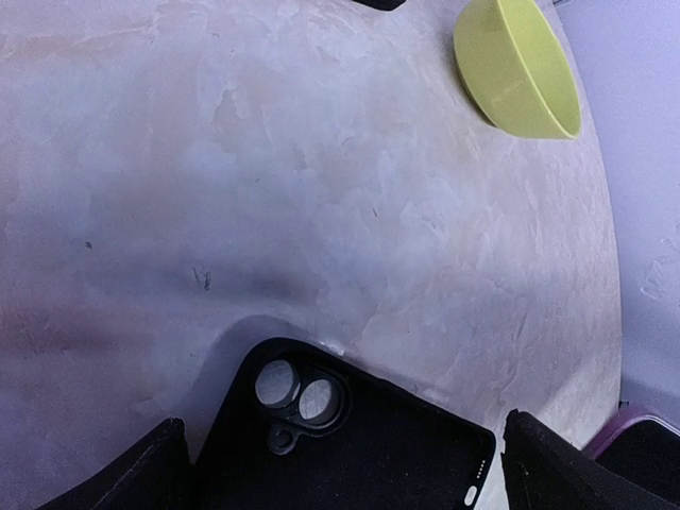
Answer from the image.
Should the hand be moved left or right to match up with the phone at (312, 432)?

It's left for the phone at (312, 432).

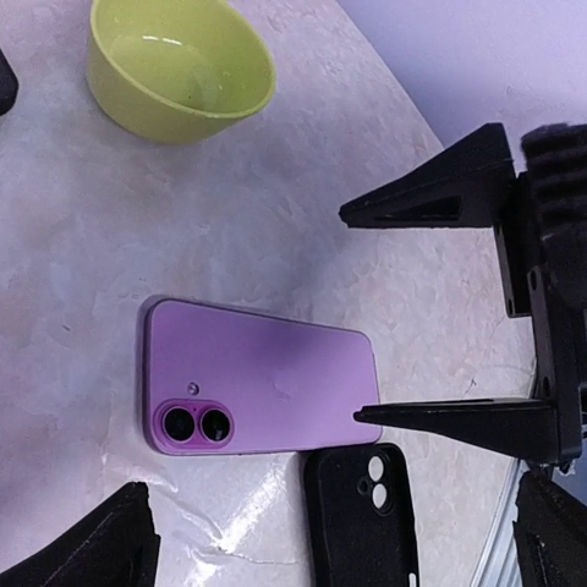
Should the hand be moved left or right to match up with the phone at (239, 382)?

It's left for the phone at (239, 382).

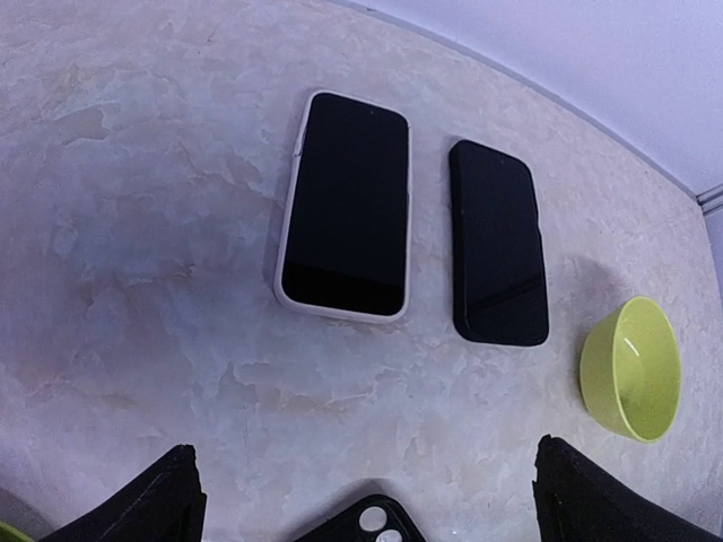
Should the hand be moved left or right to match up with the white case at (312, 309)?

It's left for the white case at (312, 309).

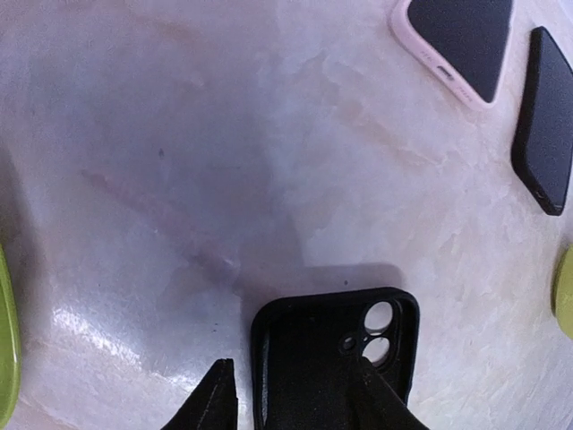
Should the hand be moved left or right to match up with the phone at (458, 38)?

It's right for the phone at (458, 38).

